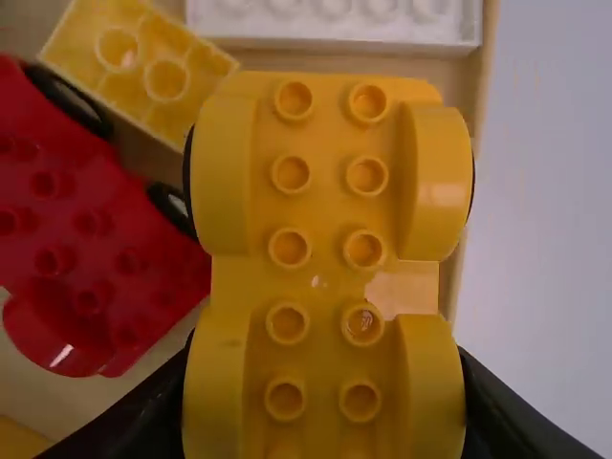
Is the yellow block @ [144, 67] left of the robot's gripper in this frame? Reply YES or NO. YES.
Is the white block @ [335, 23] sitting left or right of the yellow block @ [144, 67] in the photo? Right.
